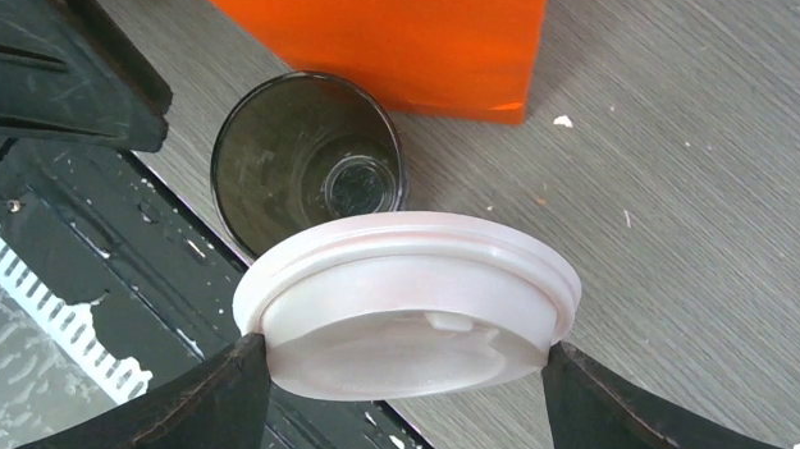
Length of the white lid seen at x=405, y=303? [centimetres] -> 8.5
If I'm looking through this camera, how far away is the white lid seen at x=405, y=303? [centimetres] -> 11.8
